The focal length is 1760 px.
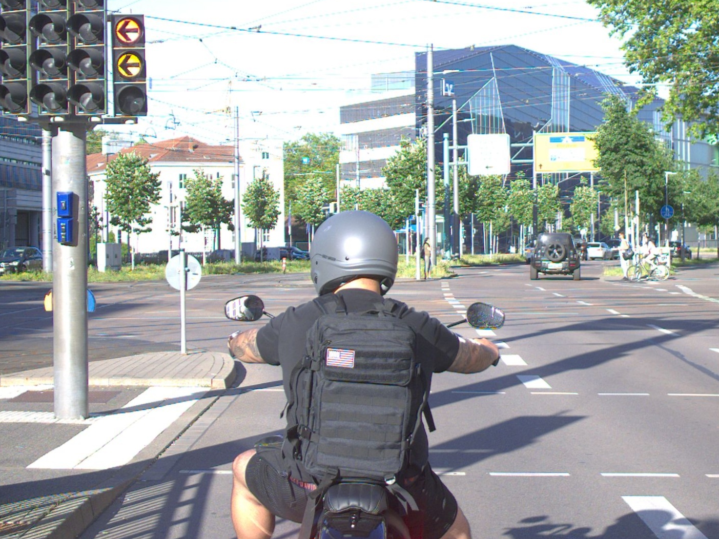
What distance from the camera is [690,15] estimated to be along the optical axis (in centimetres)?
6959

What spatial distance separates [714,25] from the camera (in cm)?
6730

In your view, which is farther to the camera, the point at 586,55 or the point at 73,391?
the point at 586,55

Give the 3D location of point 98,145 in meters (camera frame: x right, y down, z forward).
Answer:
(-2.10, -0.99, 14.17)

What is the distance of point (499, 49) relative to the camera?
36.3 m

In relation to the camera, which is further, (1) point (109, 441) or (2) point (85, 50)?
(2) point (85, 50)

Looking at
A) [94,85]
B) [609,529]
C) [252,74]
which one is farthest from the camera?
[252,74]

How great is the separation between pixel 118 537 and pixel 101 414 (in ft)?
17.6

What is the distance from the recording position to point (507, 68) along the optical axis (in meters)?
43.2

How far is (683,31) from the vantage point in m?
64.7

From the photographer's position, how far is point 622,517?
973cm

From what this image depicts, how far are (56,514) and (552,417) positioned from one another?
6.97 m

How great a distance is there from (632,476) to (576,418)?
3663 millimetres

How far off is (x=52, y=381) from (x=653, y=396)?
586cm

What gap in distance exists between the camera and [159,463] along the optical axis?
38.1 ft

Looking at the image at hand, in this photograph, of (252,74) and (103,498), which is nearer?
(103,498)

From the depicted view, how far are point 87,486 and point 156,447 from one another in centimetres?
224

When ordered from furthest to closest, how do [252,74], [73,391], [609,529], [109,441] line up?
[252,74] → [73,391] → [109,441] → [609,529]

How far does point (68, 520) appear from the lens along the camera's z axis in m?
8.72

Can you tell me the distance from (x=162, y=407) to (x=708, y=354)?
9.47 meters

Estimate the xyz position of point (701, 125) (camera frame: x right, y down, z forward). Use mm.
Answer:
(13412, -5586, 68454)

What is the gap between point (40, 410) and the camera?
14.9 meters

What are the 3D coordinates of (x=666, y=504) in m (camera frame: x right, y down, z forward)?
(1.77, 1.34, 10.07)
